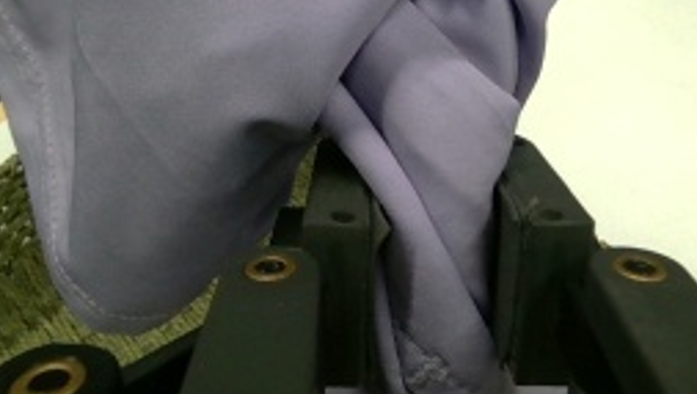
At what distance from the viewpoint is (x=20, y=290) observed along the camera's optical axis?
0.32m

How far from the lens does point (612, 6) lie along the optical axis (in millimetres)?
365

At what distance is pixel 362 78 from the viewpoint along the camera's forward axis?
0.288ft

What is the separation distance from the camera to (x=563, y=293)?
0.08 meters

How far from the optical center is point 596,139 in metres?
0.32

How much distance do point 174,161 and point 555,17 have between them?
0.33 metres

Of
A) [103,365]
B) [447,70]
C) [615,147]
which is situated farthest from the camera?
[615,147]

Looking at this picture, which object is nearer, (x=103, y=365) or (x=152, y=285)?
(x=103, y=365)

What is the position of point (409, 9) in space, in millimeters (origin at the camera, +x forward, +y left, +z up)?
(87, -9, 28)

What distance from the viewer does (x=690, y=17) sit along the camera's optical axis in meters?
0.35

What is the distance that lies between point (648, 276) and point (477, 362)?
30mm

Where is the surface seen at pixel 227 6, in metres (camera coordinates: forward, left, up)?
(0.081, 0.016, 0.026)

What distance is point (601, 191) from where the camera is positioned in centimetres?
30.8

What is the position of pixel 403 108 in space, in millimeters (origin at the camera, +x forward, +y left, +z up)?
(86, -8, 13)

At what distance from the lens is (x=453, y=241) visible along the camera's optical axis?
9.0 cm

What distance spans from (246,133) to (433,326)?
0.04m

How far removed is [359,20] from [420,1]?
1.3 centimetres

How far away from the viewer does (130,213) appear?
99 millimetres

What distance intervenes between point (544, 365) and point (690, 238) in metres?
0.25

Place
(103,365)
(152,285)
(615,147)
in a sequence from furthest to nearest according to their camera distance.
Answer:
(615,147), (152,285), (103,365)

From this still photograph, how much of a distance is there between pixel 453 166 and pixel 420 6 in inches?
1.00

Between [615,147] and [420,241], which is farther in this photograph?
[615,147]

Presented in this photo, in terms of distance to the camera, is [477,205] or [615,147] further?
[615,147]
